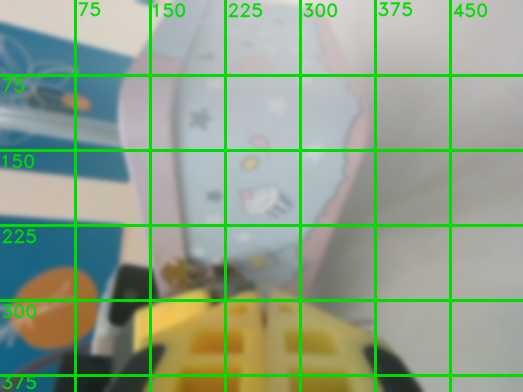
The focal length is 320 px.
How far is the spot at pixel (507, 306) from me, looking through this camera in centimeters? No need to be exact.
11 cm.
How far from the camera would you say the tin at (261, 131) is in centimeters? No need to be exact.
9 cm.
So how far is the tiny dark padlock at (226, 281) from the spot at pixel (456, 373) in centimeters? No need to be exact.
10 cm.
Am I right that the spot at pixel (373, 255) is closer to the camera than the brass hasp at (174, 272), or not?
No.
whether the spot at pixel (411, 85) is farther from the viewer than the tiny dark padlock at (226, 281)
Yes.
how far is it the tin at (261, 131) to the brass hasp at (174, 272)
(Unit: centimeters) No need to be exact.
8 cm.
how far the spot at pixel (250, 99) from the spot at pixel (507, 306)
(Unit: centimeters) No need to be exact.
12 cm.
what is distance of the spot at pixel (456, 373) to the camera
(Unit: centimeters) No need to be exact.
13 cm.
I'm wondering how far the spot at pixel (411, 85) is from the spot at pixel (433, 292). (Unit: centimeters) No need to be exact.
10 cm.
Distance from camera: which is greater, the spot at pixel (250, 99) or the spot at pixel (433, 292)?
The spot at pixel (433, 292).
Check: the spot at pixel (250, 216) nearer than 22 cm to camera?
Yes.
